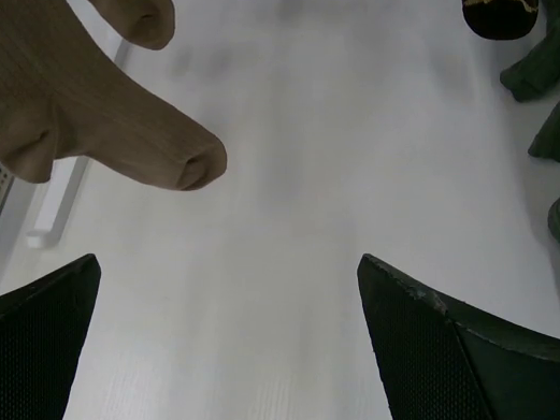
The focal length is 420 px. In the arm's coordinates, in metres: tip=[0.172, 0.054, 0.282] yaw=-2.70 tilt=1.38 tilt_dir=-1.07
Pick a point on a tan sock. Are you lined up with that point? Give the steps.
Tan sock: at (55, 93)
Where the gripper would land if lowered straight down: (317, 367)
Gap right in the image ≈ -0.104 m
Gap up in the image ≈ 0.114 m
Image right, in the arm's axes = (cos(yaw), sin(yaw)) = (cos(-2.70), sin(-2.70)) = (-0.904, -0.427)
Image up, in the arm's axes = (-sin(yaw), cos(yaw)) = (0.427, -0.904)
Move = gap right × image right + gap up × image up = -0.104 × (-0.904, -0.427) + 0.114 × (0.427, -0.904) = (0.143, -0.059) m
Goal = tip + move = (0.172, 0.054) + (0.143, -0.059) = (0.315, -0.005) m
Length of the move = √(0.143² + (-0.059)²) = 0.155 m
Lined up (within 0.02 m)? 0.155 ≥ 0.02, so no
